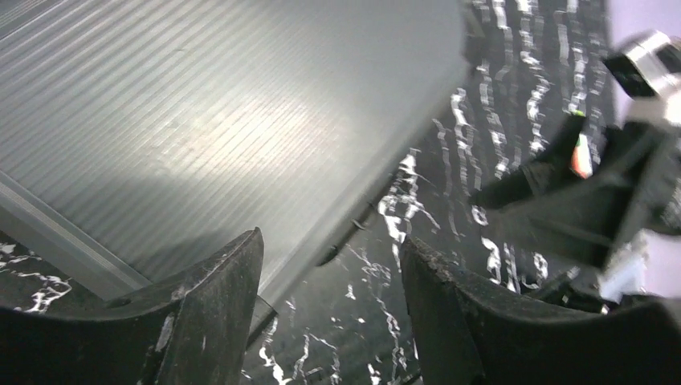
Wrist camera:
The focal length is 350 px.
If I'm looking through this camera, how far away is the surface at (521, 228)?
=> 238 mm, roughly.
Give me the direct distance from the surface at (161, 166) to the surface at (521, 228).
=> Close to 230 mm.
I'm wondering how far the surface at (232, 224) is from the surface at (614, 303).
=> Roughly 548 mm in a straight line.
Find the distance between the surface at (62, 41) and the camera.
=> Roughly 156 mm from the viewpoint.
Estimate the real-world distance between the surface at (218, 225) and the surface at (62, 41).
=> ~111 mm
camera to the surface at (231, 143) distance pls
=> Roughly 194 mm.
